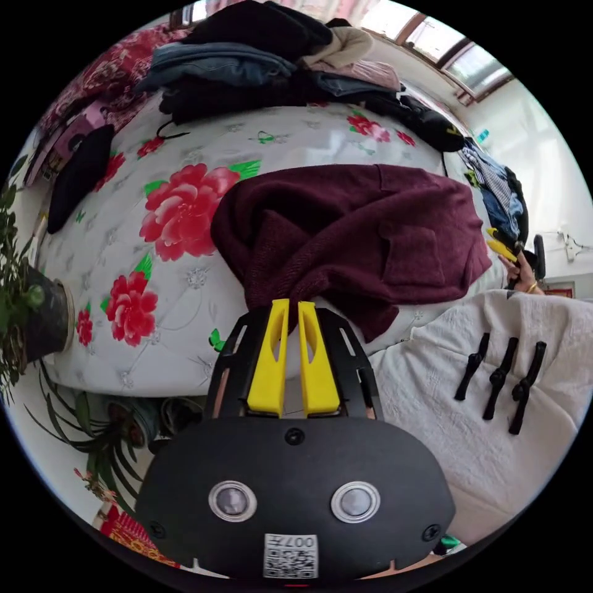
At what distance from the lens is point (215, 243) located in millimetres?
415

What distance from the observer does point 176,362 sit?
39.0 centimetres

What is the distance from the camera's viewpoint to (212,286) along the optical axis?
42.1 cm

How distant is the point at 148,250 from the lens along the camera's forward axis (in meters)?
0.39

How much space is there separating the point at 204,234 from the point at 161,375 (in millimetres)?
418

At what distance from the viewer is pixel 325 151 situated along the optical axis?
1.661ft

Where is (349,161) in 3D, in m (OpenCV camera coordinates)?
(0.190, -0.534, 0.521)

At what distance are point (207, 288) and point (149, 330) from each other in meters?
0.22

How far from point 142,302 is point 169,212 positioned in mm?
278

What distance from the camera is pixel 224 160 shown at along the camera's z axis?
433 mm

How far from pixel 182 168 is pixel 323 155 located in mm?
501

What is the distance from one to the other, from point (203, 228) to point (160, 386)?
474 mm

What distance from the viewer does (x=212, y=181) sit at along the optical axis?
42.5 cm

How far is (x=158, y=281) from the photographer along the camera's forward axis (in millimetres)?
392

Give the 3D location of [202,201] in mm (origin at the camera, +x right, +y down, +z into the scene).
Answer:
(-286, -298, 419)

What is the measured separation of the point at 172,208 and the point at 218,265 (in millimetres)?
257

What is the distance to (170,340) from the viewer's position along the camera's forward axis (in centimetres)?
39.0

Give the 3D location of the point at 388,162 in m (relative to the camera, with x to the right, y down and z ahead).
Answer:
(0.391, -0.614, 0.559)
